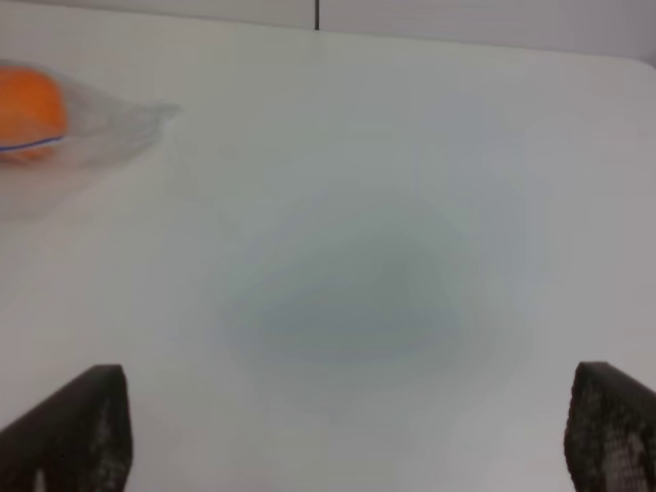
How far from the camera would you say point [108, 254] is?
Options: 2.8 inches | 5.1 inches | 9.3 inches | 17.2 inches
17.2 inches
Compared with point [347, 137], is point [31, 373] farther from the camera?
Options: No | Yes
No
Is point [107, 405] more remote from the camera than point [386, 155]?
Options: No | Yes
No
Depth reading at point [308, 142]?
Options: 11.9 inches | 20.6 inches | 35.6 inches | 6.9 inches
20.6 inches
Please compute the straight-line distance between point [386, 155] and point [561, 141].
Options: 2.9 inches | 6.3 inches
6.3 inches
